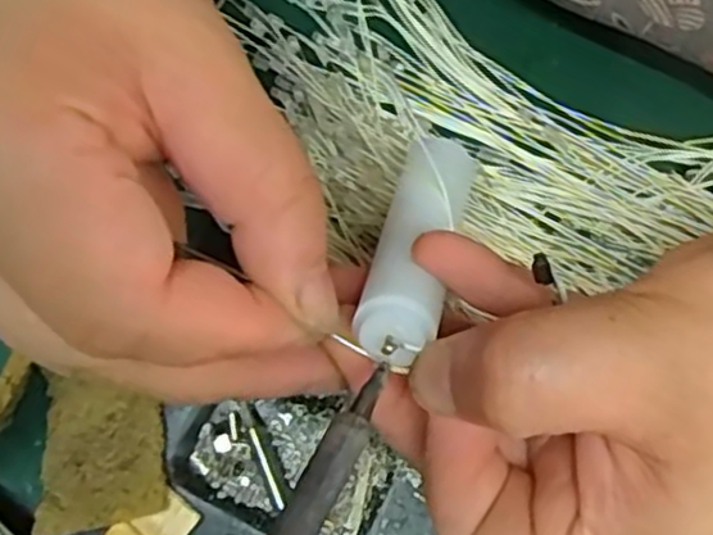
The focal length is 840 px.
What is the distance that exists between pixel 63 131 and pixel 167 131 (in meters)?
0.022

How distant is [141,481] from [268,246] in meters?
0.116

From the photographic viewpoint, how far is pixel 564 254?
0.807 feet

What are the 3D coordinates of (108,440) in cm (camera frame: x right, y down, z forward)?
(-7.0, 5.0, 25.1)

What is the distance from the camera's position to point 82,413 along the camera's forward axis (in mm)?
258

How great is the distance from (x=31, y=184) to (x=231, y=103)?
3.8 centimetres

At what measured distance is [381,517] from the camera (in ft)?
0.790

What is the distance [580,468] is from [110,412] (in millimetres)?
148

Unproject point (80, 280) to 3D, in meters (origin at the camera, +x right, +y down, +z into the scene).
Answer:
(-0.042, 0.002, 0.135)

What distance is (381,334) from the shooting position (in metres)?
0.169

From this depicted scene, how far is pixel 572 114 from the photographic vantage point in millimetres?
267

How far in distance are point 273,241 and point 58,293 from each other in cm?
3.8

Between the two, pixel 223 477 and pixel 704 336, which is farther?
pixel 223 477

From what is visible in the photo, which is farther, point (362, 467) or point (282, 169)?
point (362, 467)

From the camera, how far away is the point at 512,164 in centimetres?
26.4

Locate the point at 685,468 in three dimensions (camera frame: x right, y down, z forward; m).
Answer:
(0.060, 0.037, 0.147)

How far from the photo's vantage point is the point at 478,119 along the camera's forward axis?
0.881ft

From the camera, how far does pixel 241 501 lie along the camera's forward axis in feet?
0.820

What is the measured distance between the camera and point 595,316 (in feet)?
0.484

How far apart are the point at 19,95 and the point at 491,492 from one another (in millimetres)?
112
